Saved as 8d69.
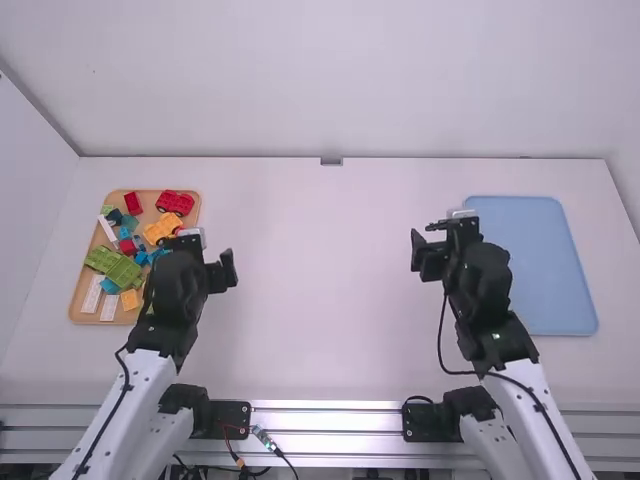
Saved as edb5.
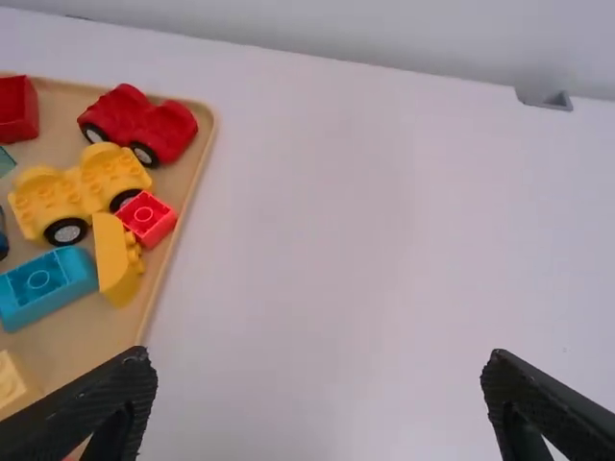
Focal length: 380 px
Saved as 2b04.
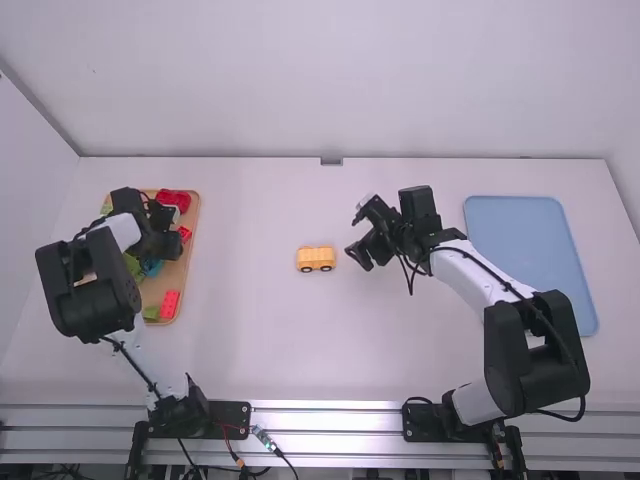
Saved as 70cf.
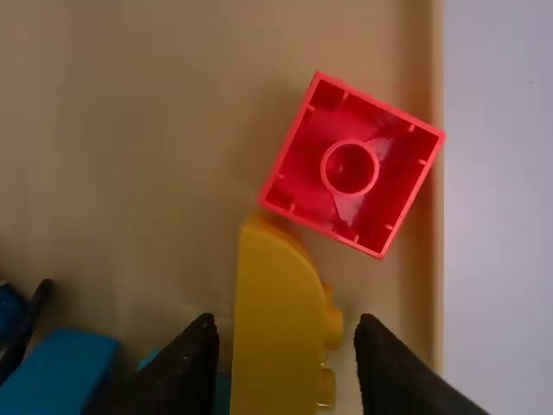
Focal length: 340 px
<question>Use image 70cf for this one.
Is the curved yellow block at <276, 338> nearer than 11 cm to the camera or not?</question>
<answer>Yes</answer>
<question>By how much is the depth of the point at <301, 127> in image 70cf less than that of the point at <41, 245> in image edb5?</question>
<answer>19.5 cm</answer>
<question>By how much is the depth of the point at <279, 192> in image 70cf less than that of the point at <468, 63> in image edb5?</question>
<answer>37.7 cm</answer>
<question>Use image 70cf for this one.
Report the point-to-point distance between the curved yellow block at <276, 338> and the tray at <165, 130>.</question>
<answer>6.5 cm</answer>
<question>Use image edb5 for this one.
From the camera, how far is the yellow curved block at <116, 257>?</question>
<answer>25.2 cm</answer>
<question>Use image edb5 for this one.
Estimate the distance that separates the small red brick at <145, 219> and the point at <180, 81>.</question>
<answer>19.0 cm</answer>
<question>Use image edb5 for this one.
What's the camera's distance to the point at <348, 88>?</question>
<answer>42.1 cm</answer>
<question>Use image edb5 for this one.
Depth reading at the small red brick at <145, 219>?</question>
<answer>28.9 cm</answer>
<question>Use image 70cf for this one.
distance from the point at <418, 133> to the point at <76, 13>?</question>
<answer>9.7 cm</answer>
